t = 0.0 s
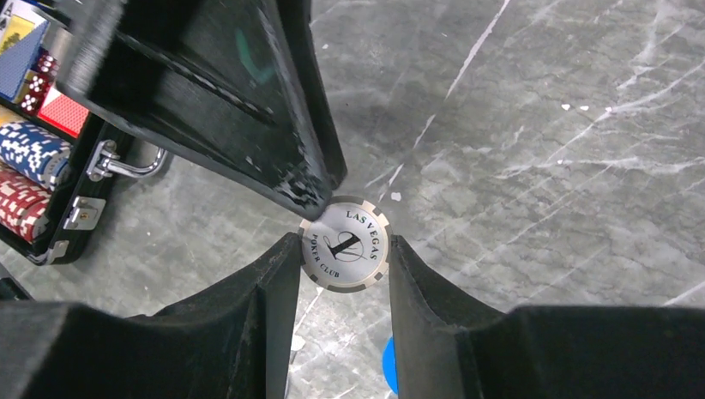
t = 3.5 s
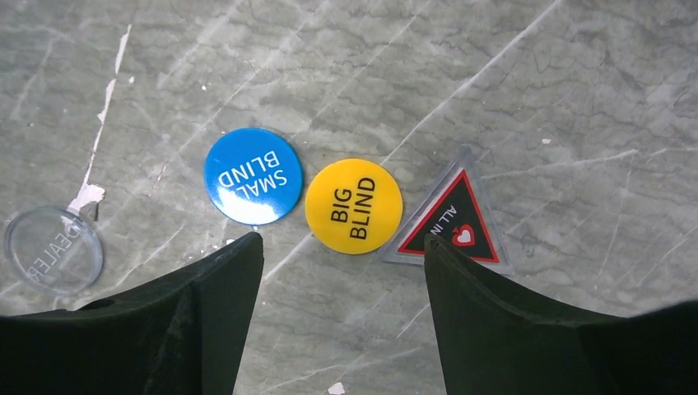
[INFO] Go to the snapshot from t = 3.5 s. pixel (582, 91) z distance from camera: 0.174 meters
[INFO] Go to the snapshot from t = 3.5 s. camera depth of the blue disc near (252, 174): 0.179 meters
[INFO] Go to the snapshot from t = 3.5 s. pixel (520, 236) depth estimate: 0.190 meters
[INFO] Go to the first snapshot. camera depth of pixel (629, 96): 0.221 meters
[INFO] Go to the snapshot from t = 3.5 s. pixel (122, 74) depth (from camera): 0.176 meters
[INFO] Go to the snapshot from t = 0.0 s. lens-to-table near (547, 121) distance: 0.233 meters
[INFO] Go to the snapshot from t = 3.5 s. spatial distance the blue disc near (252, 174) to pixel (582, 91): 0.169 meters
